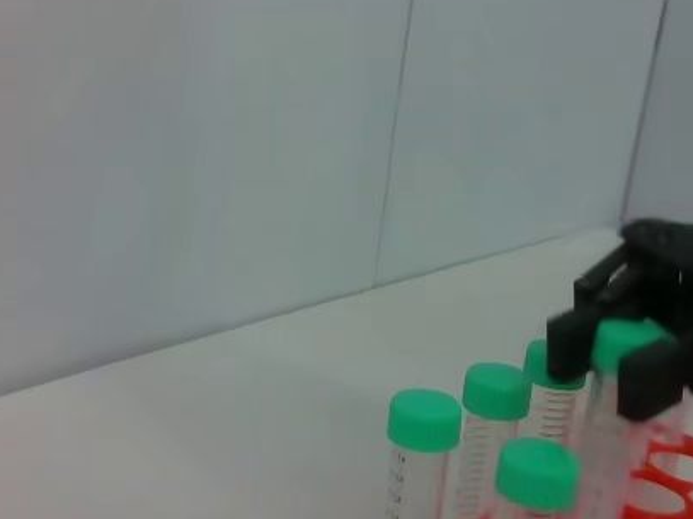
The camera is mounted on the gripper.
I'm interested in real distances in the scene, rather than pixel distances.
Checking: how far is point x=351, y=344 from point x=290, y=228?
Answer: Approximately 8.4 cm
distance camera point x=583, y=324
Answer: Approximately 33.3 cm
Give the depth of point x=290, y=228 relative to the camera.
Answer: Approximately 65.9 cm
Can you tell how far point x=467, y=365 is from the camera?
Answer: Approximately 63.7 cm
Tell me the distance from the camera to point x=172, y=87.
Answer: Approximately 54.8 cm
what is the distance from camera to point x=498, y=96 minus the distance to point x=395, y=4
Answer: Approximately 12.7 cm
From the camera, how far is point x=351, y=344?
Answer: Approximately 64.7 cm
